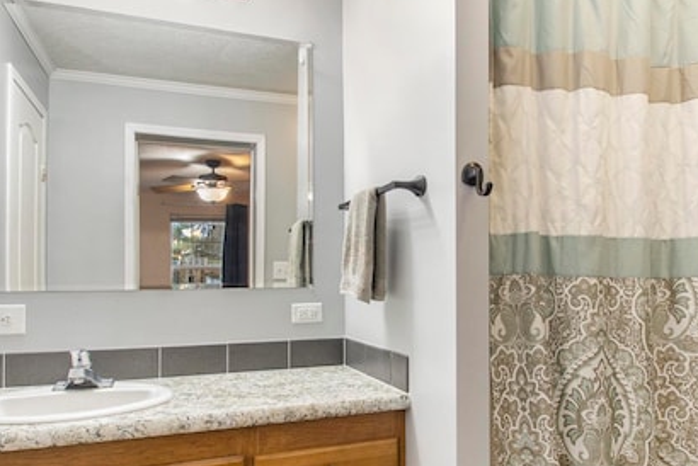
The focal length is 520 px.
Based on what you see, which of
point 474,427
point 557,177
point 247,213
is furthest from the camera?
point 247,213

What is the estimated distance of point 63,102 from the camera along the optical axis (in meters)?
1.90

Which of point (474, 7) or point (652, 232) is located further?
point (652, 232)

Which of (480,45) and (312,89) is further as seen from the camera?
(312,89)

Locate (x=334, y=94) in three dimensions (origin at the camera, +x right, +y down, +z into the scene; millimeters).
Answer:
(-56, -566, 2207)

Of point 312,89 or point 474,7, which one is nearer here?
point 474,7

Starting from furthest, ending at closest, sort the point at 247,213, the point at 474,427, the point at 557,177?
the point at 247,213 > the point at 557,177 > the point at 474,427

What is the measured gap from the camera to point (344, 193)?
2.17 meters

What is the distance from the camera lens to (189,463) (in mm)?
1369

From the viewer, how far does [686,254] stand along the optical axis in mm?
1700

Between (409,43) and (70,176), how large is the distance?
1246 millimetres

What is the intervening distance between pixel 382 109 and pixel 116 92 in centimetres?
96

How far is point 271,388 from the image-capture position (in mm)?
1700

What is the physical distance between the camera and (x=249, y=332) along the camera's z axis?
6.64 ft

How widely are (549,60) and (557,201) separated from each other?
1.40ft

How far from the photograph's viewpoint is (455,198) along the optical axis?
1.37 m

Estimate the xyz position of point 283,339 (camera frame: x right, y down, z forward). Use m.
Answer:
(-0.26, 0.43, 2.06)

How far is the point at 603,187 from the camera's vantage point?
1629 millimetres

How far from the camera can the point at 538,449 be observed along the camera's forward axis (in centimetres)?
145

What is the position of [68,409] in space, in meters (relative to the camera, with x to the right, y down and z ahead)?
(-0.89, 0.56, 1.64)

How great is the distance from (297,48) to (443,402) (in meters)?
1.52

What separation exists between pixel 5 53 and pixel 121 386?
1.21 m

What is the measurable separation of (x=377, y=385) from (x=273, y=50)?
1371 mm
